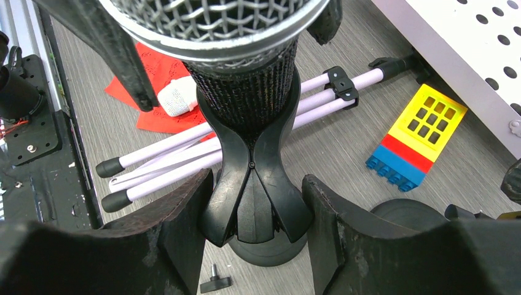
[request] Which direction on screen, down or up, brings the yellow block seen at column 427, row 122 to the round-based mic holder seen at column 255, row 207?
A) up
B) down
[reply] B)
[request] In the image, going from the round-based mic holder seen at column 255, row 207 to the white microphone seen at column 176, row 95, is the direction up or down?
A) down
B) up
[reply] B)
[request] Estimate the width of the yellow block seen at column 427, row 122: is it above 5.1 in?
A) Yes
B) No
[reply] B)
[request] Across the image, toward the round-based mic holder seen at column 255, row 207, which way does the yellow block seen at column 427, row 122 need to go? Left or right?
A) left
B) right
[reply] A)
